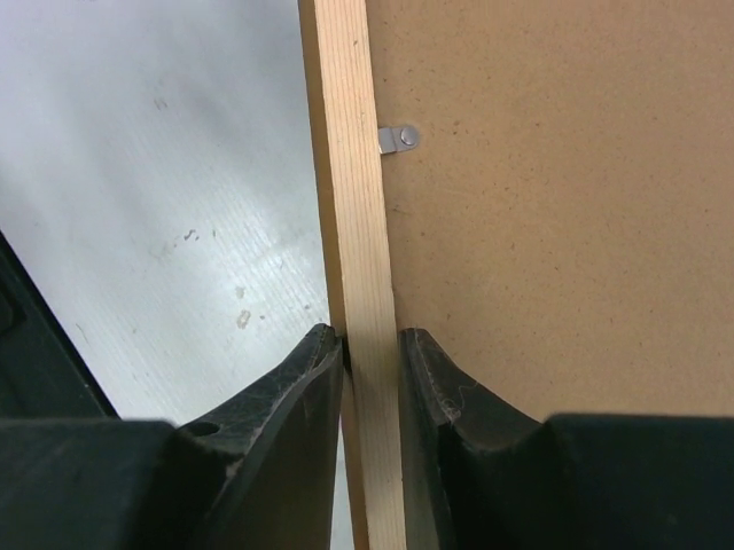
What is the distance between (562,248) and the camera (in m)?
0.17

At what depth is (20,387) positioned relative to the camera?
33.3cm

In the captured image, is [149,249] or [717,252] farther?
[149,249]

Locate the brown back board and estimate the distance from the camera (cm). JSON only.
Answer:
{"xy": [608, 229], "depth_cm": 17.1}

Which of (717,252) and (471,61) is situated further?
(717,252)

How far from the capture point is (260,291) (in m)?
0.31

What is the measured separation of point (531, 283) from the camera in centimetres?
16.9

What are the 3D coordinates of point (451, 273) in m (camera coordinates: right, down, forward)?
(0.028, -0.001, 0.163)

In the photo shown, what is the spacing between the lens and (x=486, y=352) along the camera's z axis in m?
0.17

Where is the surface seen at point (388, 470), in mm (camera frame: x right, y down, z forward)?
(6, 56, 141)

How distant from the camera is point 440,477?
6.2 cm

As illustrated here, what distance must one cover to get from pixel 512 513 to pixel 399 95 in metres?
0.13

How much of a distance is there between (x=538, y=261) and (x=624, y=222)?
3.5cm

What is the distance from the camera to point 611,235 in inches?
6.74

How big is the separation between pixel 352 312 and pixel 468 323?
0.05 meters

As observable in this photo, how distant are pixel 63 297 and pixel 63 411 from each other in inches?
3.00

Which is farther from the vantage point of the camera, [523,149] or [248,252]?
[248,252]

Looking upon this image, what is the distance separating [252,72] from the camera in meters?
0.30
